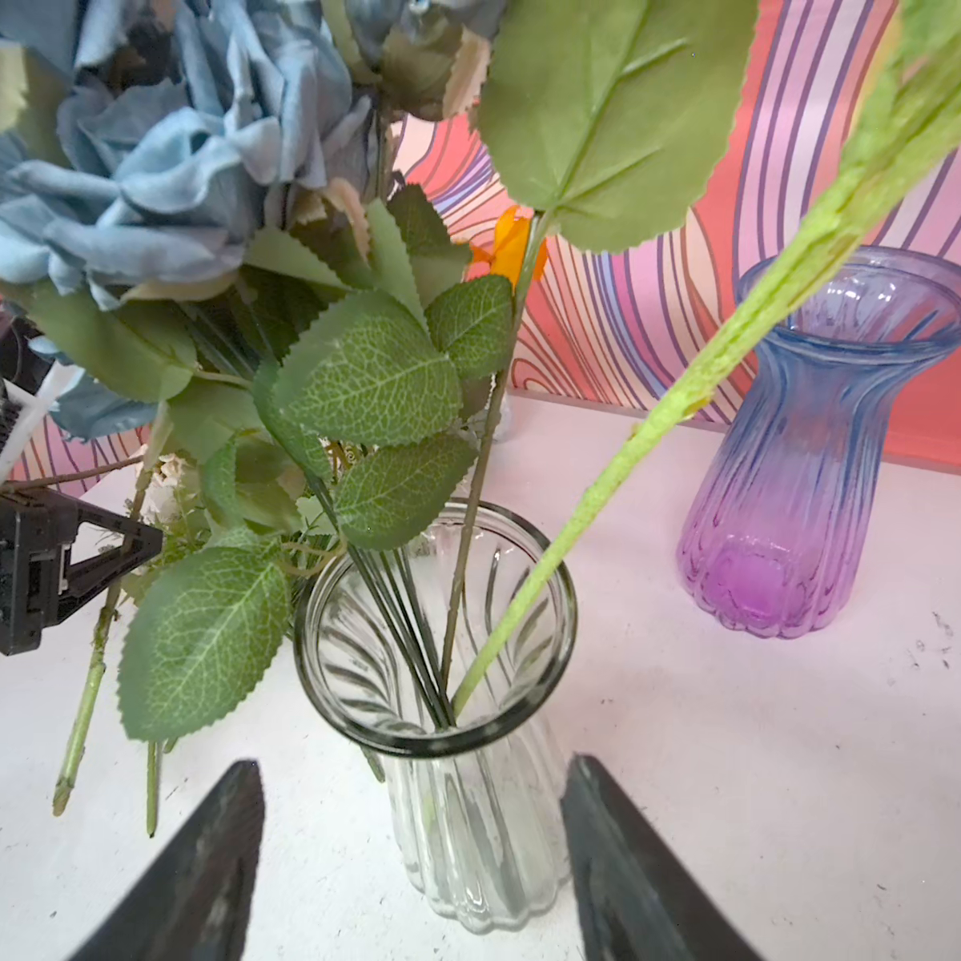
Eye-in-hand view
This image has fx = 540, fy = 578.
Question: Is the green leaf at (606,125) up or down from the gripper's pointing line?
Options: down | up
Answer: up

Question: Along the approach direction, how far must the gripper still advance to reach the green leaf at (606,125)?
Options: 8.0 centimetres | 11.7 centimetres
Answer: 11.7 centimetres

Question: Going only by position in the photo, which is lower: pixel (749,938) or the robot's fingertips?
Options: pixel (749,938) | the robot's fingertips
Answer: pixel (749,938)

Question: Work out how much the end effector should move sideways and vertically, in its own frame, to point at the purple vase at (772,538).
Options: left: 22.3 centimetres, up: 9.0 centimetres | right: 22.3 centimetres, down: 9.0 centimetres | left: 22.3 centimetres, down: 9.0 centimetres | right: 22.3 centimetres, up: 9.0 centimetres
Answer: right: 22.3 centimetres, down: 9.0 centimetres

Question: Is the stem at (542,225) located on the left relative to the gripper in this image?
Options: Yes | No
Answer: No

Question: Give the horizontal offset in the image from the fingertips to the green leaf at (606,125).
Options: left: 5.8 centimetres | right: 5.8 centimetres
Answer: right: 5.8 centimetres

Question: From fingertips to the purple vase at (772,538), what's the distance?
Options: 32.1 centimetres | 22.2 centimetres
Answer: 32.1 centimetres

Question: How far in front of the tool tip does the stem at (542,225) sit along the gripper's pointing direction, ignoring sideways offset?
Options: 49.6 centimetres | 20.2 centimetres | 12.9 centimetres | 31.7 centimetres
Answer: 12.9 centimetres

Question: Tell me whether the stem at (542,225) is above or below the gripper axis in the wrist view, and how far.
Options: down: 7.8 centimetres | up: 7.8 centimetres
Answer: up: 7.8 centimetres

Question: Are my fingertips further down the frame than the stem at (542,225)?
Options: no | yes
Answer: yes

